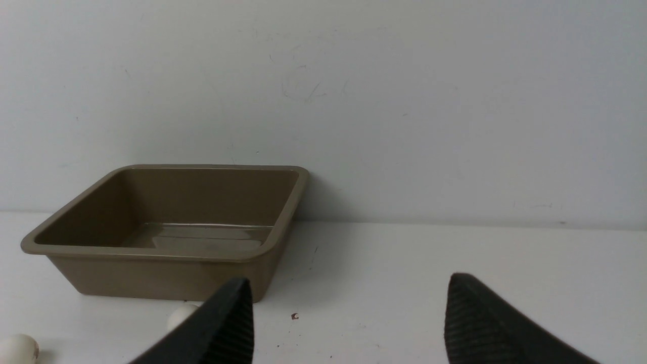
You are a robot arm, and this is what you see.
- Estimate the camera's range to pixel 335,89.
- Approximately 61.7 cm.
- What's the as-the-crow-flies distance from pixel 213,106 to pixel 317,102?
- It comes to 15.2 cm.
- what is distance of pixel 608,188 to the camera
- Its depth is about 62.5 cm.
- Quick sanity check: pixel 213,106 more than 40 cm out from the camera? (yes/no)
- Yes.
